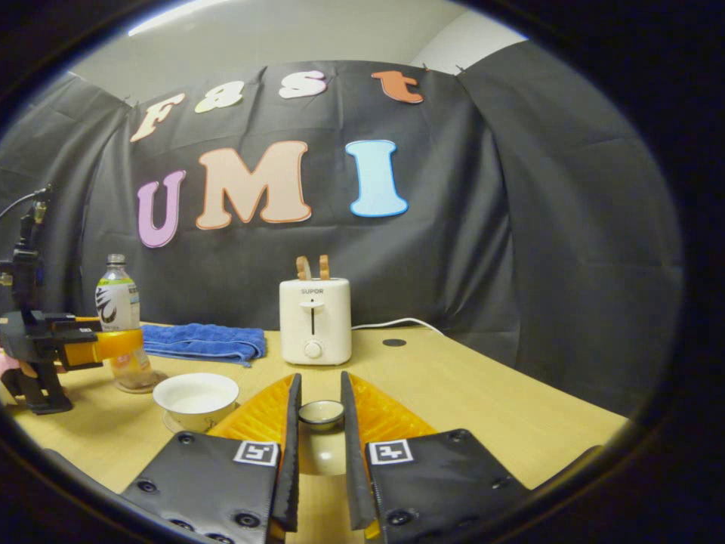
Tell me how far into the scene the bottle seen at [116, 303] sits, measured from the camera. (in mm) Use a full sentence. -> The estimated depth of the bottle seen at [116, 303] from the camera is 185 mm.
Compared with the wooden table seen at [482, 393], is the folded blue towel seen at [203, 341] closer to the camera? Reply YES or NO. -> NO.
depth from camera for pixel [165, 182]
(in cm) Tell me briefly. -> Pixel [165, 182] is at a depth of 64.6 cm.
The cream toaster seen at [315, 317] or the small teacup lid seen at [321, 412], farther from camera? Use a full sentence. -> Of the two, the cream toaster seen at [315, 317] and the small teacup lid seen at [321, 412], the farther is the cream toaster.
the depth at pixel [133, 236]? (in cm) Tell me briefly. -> In camera coordinates, pixel [133, 236] has a depth of 64.4 cm.
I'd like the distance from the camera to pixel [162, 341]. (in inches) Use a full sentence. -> The estimated depth of pixel [162, 341] from the camera is 15.0 in.
